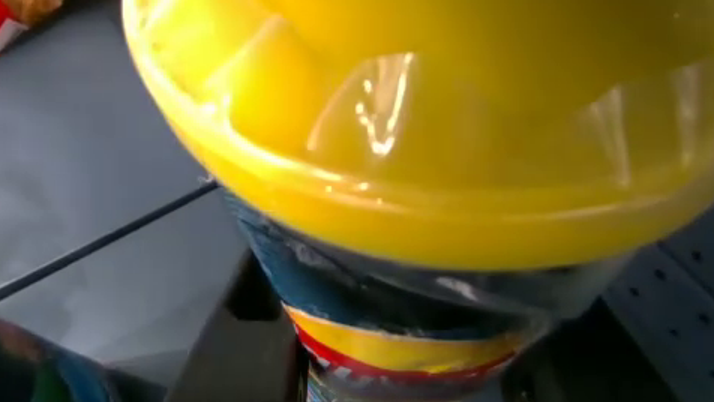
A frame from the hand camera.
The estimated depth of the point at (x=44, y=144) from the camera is 30.1 cm.
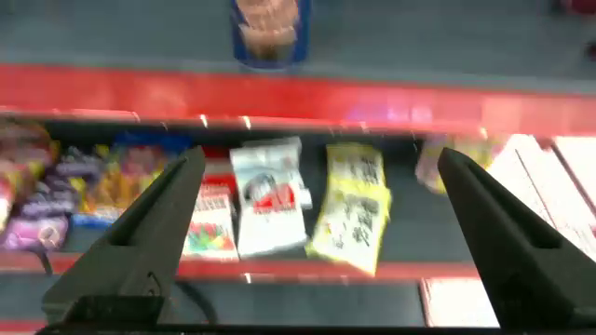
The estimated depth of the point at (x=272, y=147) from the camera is 67.2 cm.
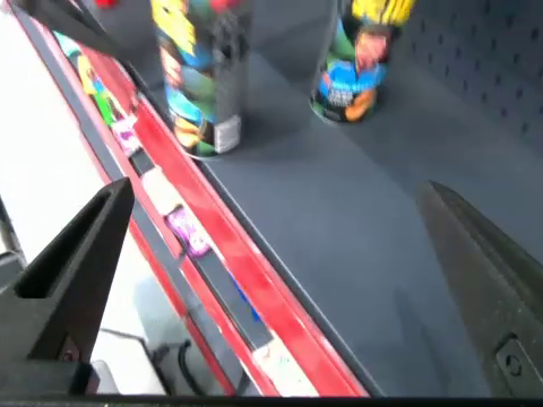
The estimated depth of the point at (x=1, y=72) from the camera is 154.9 cm.
